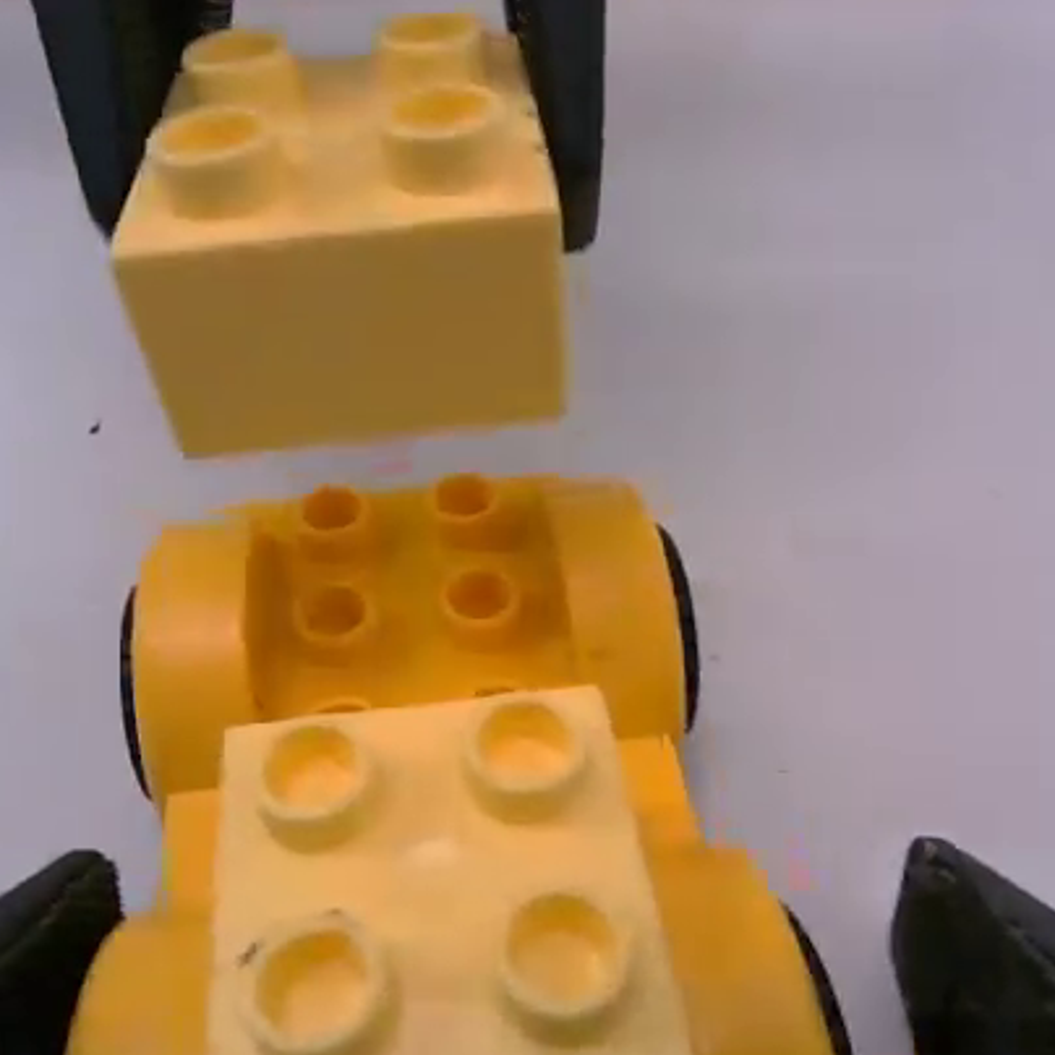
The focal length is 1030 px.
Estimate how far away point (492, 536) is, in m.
0.115
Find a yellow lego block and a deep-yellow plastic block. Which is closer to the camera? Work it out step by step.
Yellow lego block: at (471, 586), depth: about 11.0 cm
Deep-yellow plastic block: at (335, 238), depth: about 7.0 cm
Compare the depths: 7.0 < 11.0
Closer to the camera: deep-yellow plastic block
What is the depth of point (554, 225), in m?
0.071
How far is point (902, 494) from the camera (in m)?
0.158
